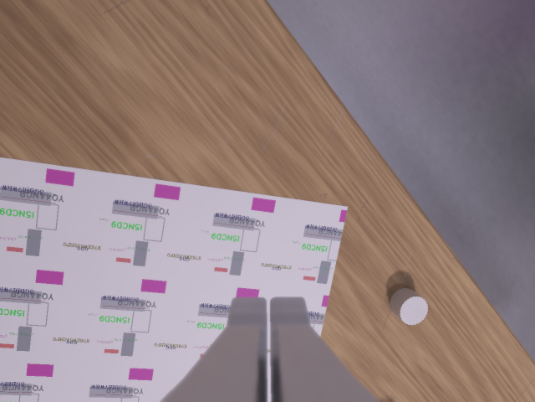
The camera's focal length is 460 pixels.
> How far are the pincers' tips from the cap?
I'd put it at 16.3cm.
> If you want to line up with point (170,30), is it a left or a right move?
Left.
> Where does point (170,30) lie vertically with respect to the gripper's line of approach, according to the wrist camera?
I'd say 10.1cm up.
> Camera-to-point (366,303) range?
It's 27.6cm away.
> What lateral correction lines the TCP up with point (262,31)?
It comes to 0.3cm left.
